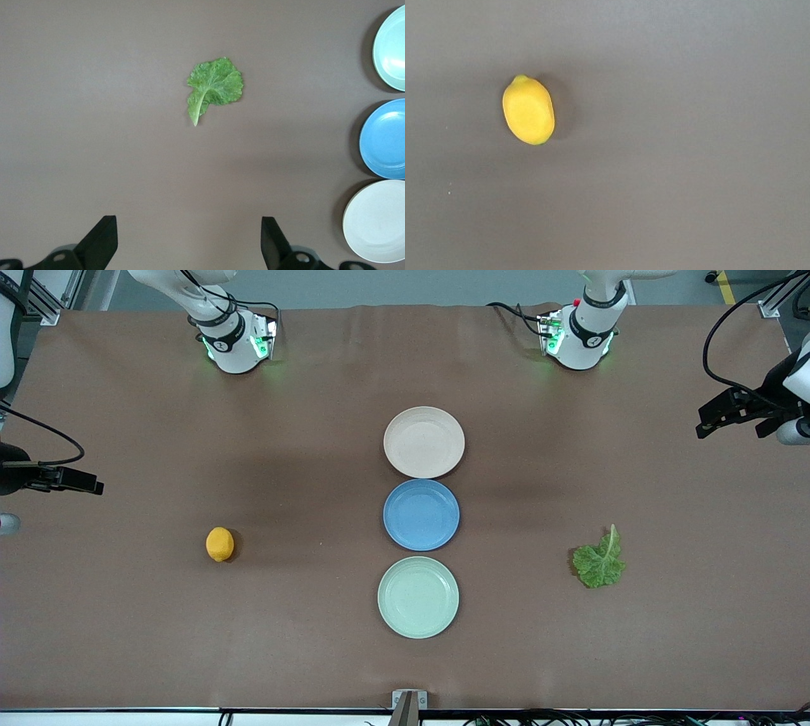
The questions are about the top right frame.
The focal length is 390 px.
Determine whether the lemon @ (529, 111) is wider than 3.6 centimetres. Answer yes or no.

yes

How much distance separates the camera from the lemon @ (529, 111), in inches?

18.8 inches

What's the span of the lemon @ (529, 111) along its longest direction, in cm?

9.1 centimetres

